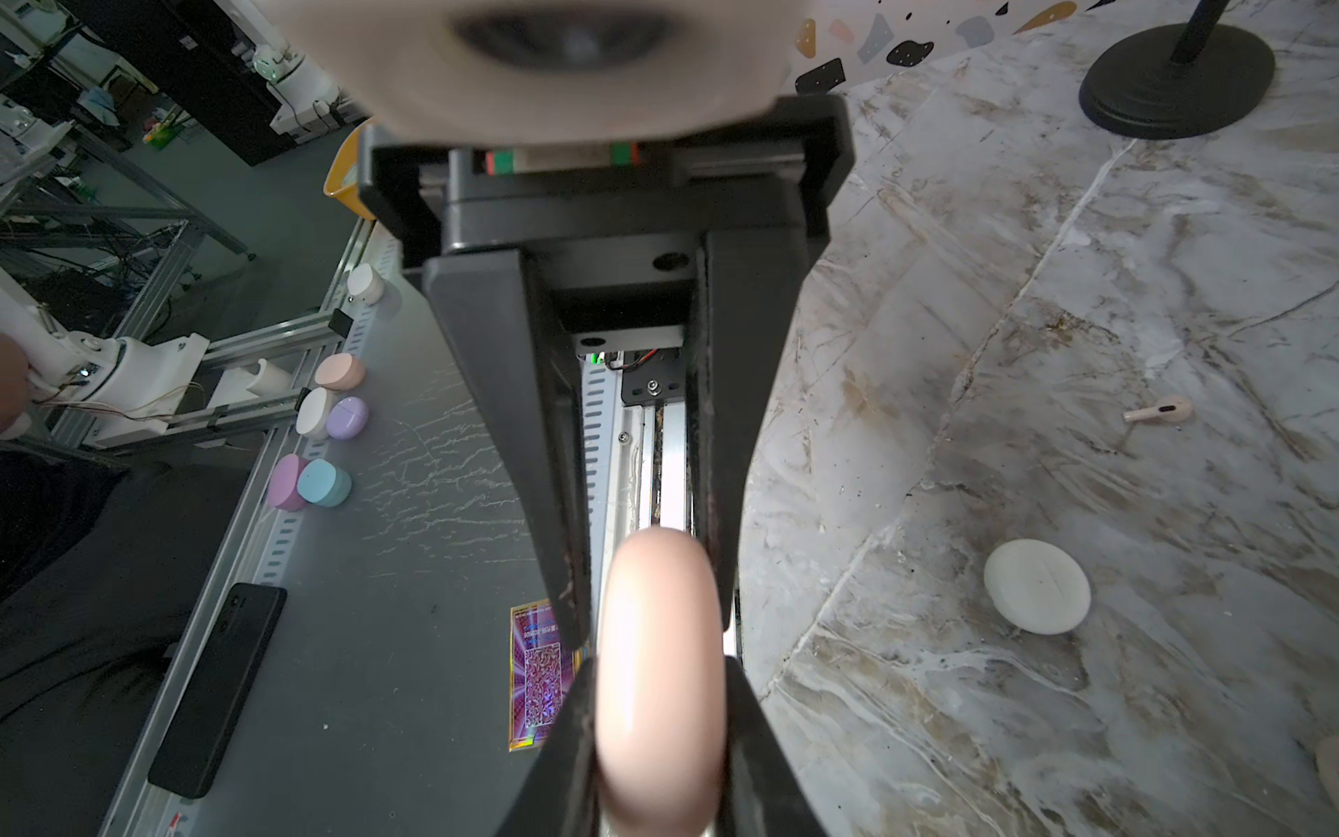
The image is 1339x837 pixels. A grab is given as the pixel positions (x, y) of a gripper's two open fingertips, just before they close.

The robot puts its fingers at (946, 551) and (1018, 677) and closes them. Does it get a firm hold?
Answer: No

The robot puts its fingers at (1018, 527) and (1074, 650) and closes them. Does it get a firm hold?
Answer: Yes

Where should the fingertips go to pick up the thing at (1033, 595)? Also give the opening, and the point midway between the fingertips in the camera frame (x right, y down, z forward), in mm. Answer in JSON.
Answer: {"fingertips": [[989, 531], [1077, 651]], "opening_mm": 71, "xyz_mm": [224, 98, 282]}

